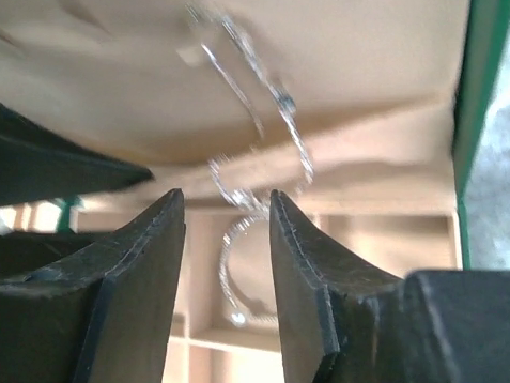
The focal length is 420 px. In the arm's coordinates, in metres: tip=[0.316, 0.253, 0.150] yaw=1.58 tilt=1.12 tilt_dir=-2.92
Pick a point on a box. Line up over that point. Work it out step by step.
Box: pixel (373, 0)
Spot straight below the gripper: (317, 214)
Offset right in the picture ~ 0.056 m
Offset up in the picture ~ 0.049 m
Picture right, in the arm's axes = (cos(yaw), sin(yaw)) = (cos(1.58), sin(1.58)) = (-0.009, 1.000)
Picture up, in the arm's axes = (-sin(yaw), cos(yaw)) = (-1.000, -0.009)
Move = offset right * picture right + offset up * picture up = 0.056 * (-0.009, 1.000) + 0.049 * (-1.000, -0.009) = (-0.050, 0.056) m
New position = tip + move = (0.316, 0.253) + (-0.050, 0.056) = (0.266, 0.309) m
Length of the move = sqrt((-0.050)**2 + 0.056**2) = 0.075 m
Already lined up (within 0.02 m)? 0.075 >= 0.02, so no
